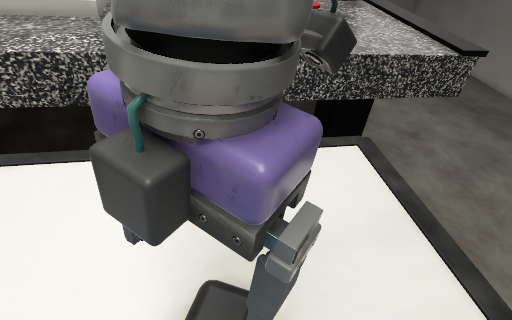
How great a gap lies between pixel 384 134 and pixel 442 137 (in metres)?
0.39

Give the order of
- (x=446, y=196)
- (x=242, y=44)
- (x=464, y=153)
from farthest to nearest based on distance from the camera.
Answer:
(x=464, y=153) → (x=446, y=196) → (x=242, y=44)

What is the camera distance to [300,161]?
122 mm

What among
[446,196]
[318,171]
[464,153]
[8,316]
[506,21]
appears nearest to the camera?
[8,316]

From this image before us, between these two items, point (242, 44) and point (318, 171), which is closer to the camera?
point (242, 44)

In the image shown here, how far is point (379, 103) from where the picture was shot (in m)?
2.37

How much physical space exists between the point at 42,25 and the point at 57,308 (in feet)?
2.21

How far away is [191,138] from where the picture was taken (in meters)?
0.11

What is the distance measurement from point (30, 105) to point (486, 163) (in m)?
2.21

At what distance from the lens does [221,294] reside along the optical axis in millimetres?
297

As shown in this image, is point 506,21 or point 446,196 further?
point 506,21

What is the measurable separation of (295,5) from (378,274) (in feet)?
1.15

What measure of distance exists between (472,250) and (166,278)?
4.846ft

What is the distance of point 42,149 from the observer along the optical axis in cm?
163.4

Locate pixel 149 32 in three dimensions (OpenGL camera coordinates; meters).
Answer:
(-0.031, 0.037, -0.093)

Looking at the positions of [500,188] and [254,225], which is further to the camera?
[500,188]

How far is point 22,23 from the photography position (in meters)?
0.71

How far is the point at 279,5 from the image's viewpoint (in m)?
0.08

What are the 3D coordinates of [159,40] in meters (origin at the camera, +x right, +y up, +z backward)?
(-0.028, 0.035, -0.093)

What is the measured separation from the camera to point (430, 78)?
2.754 feet

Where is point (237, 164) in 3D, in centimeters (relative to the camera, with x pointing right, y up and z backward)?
(-0.6, -0.2, -10.7)

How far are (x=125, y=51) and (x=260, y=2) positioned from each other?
41mm

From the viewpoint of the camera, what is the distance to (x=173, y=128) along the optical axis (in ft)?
0.35
